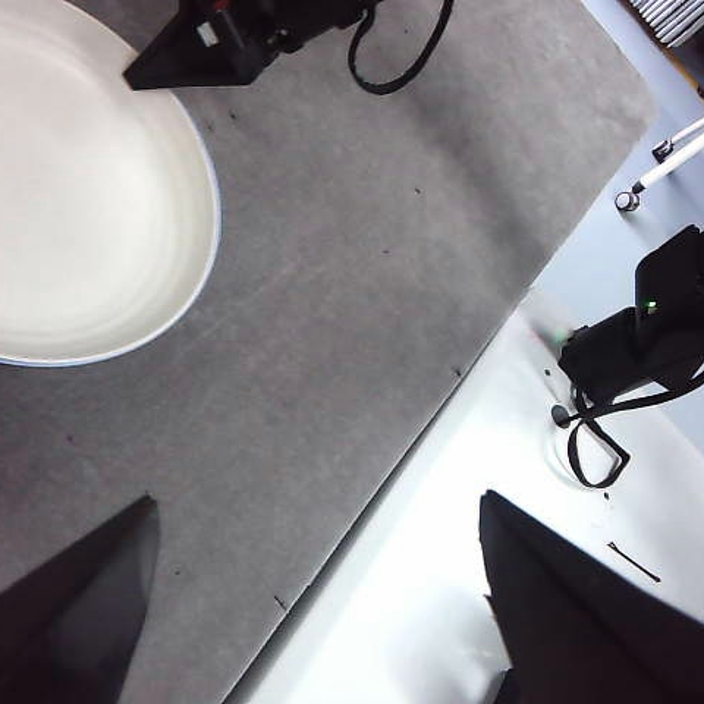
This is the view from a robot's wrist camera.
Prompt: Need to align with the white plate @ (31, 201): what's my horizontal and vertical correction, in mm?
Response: left: 159 mm / up: 21 mm

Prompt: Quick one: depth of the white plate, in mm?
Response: 365 mm

